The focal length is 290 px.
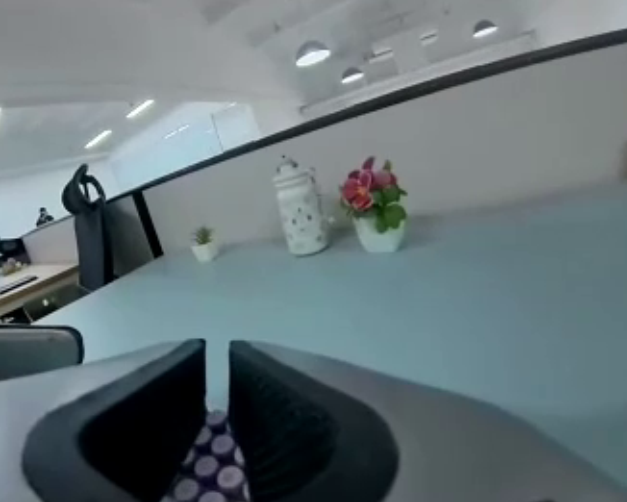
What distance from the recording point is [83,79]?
1.772 metres

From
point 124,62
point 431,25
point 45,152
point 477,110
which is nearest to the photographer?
point 477,110

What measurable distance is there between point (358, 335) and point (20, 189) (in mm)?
5851

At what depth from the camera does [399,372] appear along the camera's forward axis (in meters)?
0.268

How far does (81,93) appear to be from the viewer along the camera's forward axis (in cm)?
178.9

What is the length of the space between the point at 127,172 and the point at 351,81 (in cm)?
509.2

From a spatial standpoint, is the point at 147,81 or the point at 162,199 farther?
the point at 147,81

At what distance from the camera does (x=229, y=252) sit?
2.322 ft

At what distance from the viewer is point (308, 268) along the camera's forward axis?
20.43 inches

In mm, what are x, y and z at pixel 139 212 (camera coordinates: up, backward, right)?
(118, -861, -588)

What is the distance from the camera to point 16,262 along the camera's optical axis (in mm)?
1347

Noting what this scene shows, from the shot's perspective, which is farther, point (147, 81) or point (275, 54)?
point (275, 54)

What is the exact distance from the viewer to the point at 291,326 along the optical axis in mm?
374

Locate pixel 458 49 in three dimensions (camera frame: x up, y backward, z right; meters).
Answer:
(3.478, -4.584, 2.919)

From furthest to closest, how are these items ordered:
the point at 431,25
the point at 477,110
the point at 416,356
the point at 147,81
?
the point at 431,25 → the point at 147,81 → the point at 477,110 → the point at 416,356

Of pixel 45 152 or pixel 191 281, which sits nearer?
pixel 191 281

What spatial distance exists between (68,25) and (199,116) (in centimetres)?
333.7

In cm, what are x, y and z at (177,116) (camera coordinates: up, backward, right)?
(262.3, -479.1, -256.3)

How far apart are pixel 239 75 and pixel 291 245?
180.43 inches

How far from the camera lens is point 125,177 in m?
4.946

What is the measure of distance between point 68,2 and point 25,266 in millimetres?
2575

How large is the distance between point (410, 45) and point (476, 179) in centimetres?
579.5

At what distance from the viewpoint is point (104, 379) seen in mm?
66
